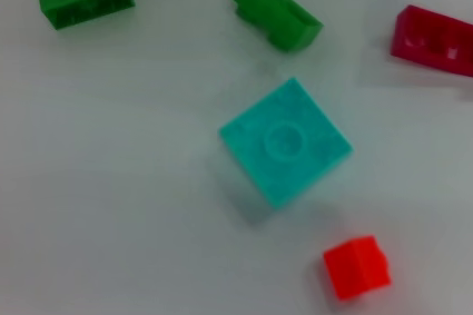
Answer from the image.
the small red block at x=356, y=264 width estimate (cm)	1.8
